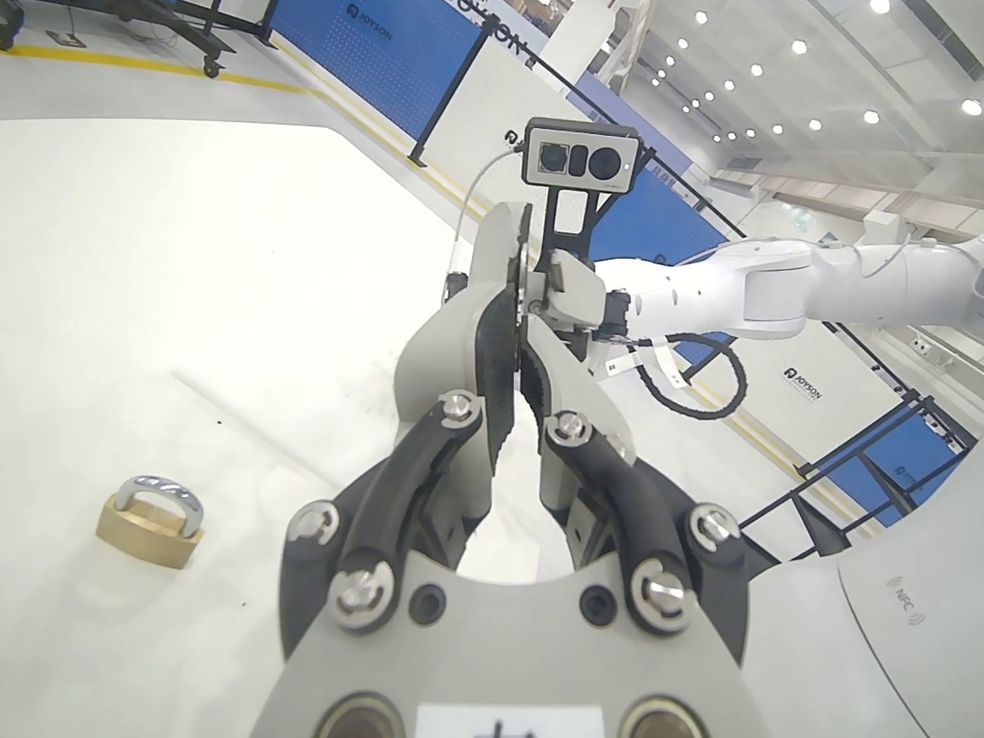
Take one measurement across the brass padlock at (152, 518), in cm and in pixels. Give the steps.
Physical size ≈ 4.4 cm
Edge pixels: (110, 497), (198, 541)
Size in pixels = sqrt((198 - 110)^2 + (541 - 497)^2) = 98 px
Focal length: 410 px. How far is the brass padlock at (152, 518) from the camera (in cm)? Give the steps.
Distance = focal length * physical size / size in pixels = 410 * 4.4 / 98 = 18.4 cm
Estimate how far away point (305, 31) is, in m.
3.039
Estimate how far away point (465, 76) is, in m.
3.084
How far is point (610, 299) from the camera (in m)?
0.191
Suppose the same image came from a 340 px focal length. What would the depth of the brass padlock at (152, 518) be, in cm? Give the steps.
Distance = focal length * physical size / size in pixels = 340 * 4.4 / 98 = 15.3 cm
